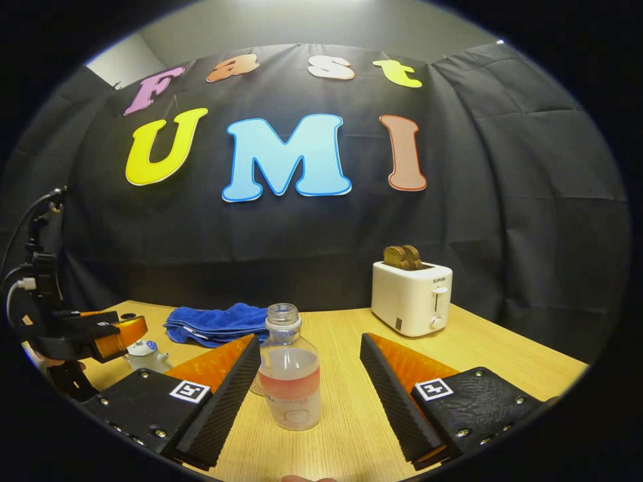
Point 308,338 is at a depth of 0.440 meters.
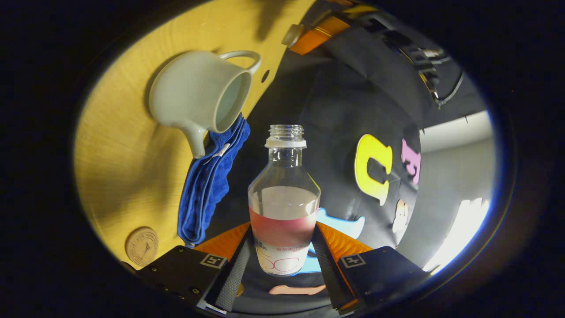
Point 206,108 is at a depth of 0.072 meters.
